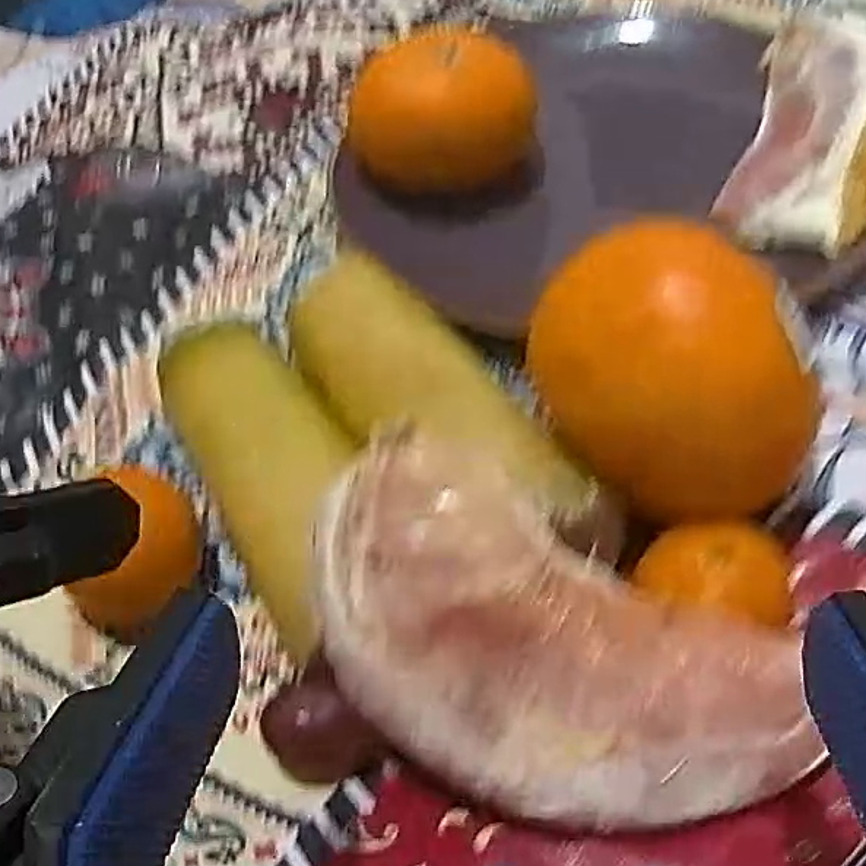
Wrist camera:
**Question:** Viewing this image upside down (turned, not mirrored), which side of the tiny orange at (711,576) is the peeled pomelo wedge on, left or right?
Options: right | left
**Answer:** right

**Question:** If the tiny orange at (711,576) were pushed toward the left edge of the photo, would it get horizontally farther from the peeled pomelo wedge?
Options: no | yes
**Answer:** no

